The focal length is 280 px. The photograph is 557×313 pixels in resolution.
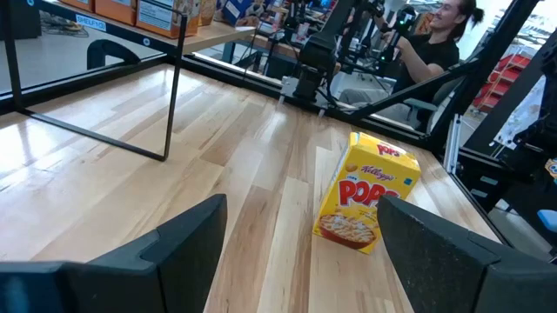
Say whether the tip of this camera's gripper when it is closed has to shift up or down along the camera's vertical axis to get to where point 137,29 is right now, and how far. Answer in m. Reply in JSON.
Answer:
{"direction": "up", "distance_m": 0.161}

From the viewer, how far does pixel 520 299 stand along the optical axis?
50mm

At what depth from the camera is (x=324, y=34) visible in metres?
0.68

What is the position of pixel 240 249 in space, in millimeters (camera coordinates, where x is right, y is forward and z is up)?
(-40, 283, -91)

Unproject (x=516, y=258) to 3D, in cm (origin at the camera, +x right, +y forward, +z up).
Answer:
(5.1, 6.0, -2.1)

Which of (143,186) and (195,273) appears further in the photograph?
(143,186)

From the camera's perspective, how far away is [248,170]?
0.41 m

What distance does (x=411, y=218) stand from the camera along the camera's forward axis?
3.30 inches

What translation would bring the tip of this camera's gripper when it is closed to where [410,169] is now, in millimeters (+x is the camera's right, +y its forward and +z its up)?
(118, 167, 9)

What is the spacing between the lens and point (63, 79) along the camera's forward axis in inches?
17.31

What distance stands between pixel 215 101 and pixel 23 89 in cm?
30.7

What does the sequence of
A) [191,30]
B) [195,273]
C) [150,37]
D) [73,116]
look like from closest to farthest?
[195,273]
[150,37]
[191,30]
[73,116]

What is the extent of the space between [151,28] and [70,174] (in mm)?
180

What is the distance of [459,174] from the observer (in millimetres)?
761

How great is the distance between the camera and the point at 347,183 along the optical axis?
11.73 inches

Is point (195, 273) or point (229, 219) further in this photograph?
point (229, 219)

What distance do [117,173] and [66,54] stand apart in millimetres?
3366

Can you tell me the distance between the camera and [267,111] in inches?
25.10

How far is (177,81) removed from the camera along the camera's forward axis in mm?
319

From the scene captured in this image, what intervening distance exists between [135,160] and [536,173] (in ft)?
3.04

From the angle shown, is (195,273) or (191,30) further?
(191,30)

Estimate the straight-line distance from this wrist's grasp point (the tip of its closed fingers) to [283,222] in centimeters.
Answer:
23.4

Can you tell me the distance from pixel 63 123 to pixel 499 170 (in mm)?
952

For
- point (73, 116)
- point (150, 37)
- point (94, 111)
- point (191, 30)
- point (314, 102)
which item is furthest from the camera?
point (314, 102)

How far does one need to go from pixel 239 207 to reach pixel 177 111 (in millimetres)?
260

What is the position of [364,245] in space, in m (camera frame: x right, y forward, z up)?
(0.098, 0.330, -0.101)

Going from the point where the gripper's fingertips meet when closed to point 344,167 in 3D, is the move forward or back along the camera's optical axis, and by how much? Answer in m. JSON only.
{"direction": "forward", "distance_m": 0.180}
